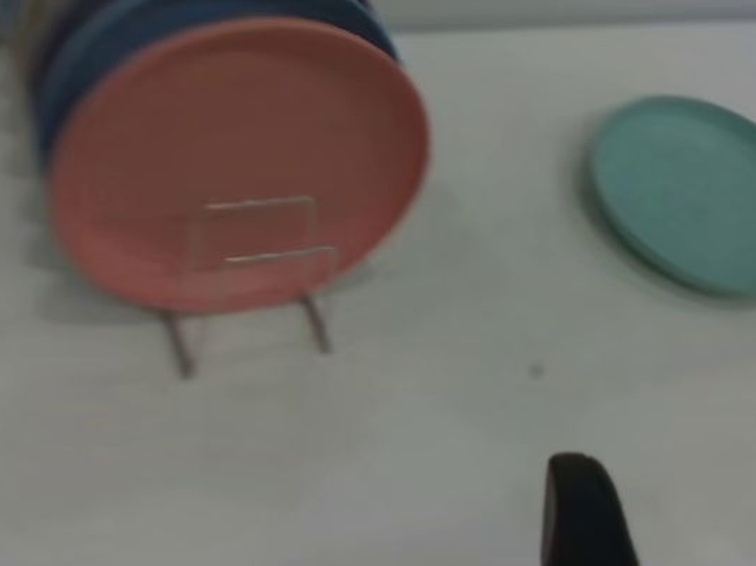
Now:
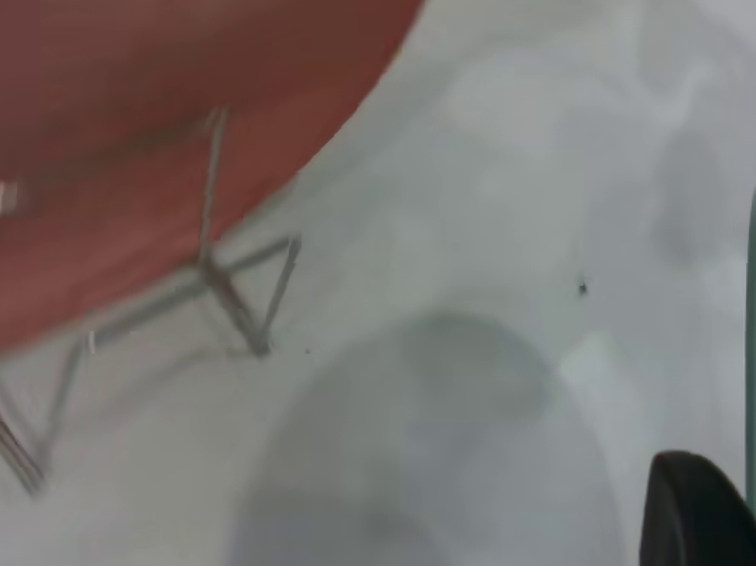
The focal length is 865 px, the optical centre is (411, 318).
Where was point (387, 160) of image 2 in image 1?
[430, 275]
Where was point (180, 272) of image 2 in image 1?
[293, 302]
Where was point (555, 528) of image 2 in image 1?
[477, 496]
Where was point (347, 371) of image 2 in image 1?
[371, 374]
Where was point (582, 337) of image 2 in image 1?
[530, 398]
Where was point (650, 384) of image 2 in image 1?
[570, 438]
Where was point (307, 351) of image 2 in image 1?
[351, 358]
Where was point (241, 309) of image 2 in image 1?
[320, 327]
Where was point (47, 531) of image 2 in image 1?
[187, 402]
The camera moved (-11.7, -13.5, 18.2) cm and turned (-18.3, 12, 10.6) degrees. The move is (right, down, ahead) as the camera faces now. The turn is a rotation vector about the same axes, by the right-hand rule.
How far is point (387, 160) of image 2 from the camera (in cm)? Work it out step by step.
Match in image 1: (430, 275)
Lens distortion: small
Corrected for the turn = (430, 275) rotated by (18.3, -12, -10.6) degrees = (205, -5)
Shift in x = 205 − 387 = -182 px
Pixels from centre = 205 − 411 = -206 px
Depth = (focal length × move right − pixels from centre × move ahead) ÷ shift = (865 × (-11.7) − (-206) × 18.2) ÷ (-182) = (-10120.5 − (-3749.2)) ÷ (-182) = -6371.3 ÷ (-182) = 35.0 cm
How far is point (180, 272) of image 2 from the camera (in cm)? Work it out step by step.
Match in image 1: (293, 302)
Lens distortion: small
Corrected for the turn = (293, 302) rotated by (18.3, -12, -10.6) degrees = (58, 49)
Shift in y = 49 − 272 = -223 px
Pixels from centre = 49 − 318 = -269 px
Depth = (focal length × move down − pixels from centre × move ahead) ÷ shift = (865 × (-13.5) − (-269) × 18.2) ÷ (-223) = (-11677.5 − (-4895.8)) ÷ (-223) = -6781.7 ÷ (-223) = 30.4 cm
